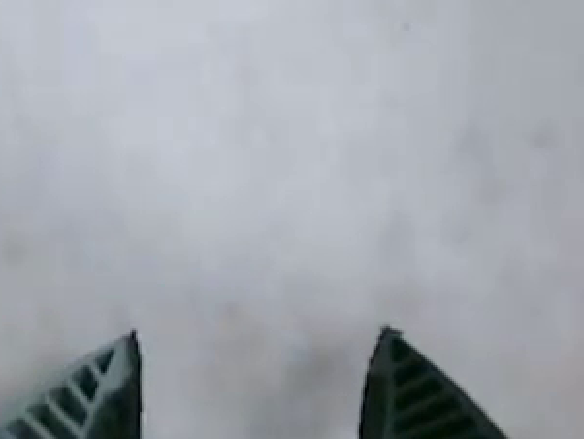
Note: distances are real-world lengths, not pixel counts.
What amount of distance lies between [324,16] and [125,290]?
0.054 metres

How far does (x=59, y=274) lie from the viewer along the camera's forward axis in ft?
0.462

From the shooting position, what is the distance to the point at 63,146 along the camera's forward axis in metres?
0.137

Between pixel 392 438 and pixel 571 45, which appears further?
pixel 571 45

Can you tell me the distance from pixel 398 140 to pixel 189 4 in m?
0.039

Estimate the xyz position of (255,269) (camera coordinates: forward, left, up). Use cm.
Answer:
(14.4, 0.6, -0.8)

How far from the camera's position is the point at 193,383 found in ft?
0.480

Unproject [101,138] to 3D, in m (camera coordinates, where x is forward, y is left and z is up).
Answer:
(0.138, 0.030, 0.013)

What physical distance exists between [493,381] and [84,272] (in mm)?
69

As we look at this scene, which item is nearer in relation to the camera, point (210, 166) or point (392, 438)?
point (392, 438)

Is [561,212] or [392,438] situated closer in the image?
[392,438]

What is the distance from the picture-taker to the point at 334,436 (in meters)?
0.151

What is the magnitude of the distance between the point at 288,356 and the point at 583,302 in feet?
0.158

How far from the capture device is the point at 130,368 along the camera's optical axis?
0.121m

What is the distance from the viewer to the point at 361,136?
0.142 meters

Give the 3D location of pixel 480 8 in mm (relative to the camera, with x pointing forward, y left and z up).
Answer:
(141, -29, 32)

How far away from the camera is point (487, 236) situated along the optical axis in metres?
0.147

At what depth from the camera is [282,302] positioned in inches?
5.74

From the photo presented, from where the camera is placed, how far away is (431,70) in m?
0.142

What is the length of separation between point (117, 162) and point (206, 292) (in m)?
0.026

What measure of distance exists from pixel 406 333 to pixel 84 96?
6.5cm
